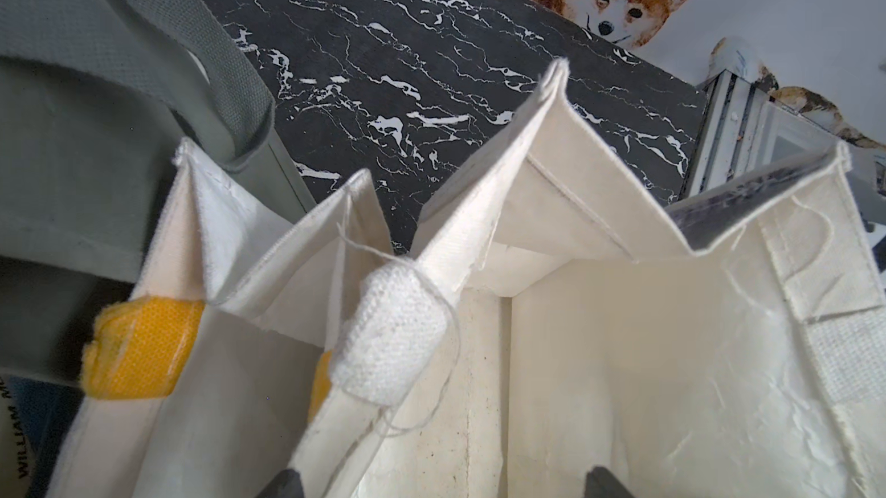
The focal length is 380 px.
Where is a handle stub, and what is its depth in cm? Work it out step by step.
Location: (391, 342)
Edges: (363, 399), (420, 272)
Apparent size = √((420 - 363)² + (399 - 272)²) = 139 px
Real size ≈ 3.7 cm
Depth = focal length · real size / apparent size = 380 · 3.7 / 139 = 10.1 cm
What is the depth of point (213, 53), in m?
0.240
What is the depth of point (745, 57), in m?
0.506
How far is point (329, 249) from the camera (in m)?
0.162
